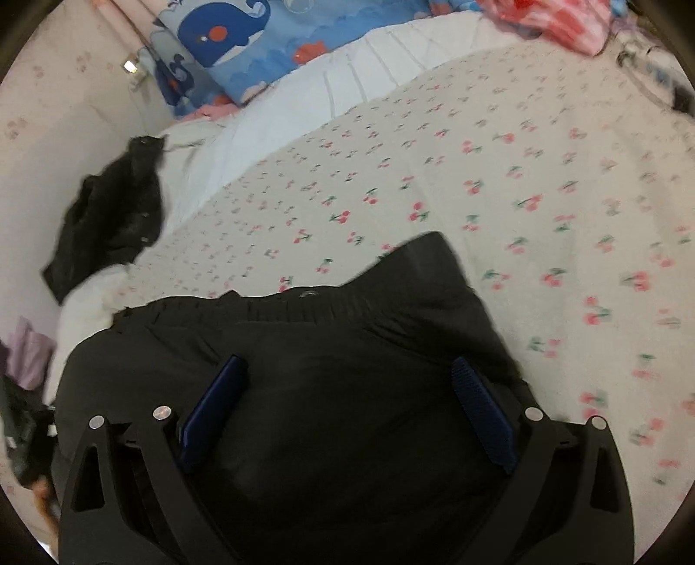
Would you say pixel <469, 91> lies more than 20 centimetres from where the camera is?
Answer: Yep.
Would you say pixel <541, 384> lies more than 4.5 centimetres from where the camera is?
Answer: Yep.
Would you say pixel <368, 152> lies more than 20 centimetres from where the camera is?
Answer: Yep.
